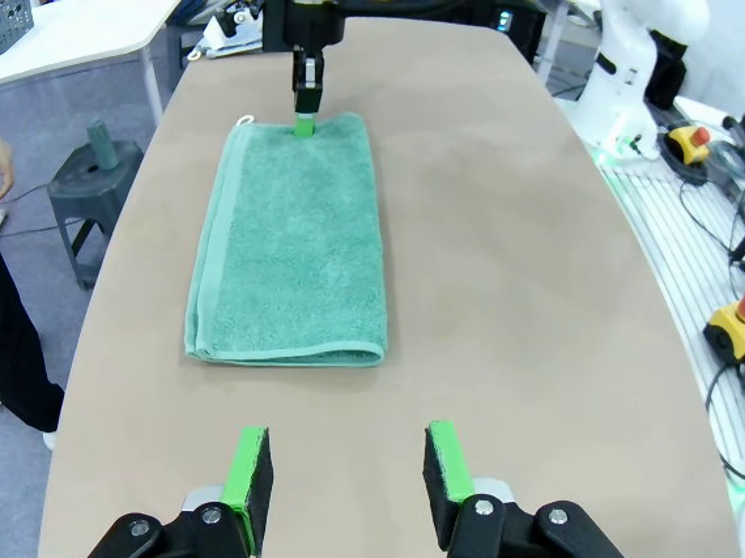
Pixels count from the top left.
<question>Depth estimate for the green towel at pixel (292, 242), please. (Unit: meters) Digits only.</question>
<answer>0.452</answer>
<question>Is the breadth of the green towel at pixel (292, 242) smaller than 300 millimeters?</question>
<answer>Yep</answer>
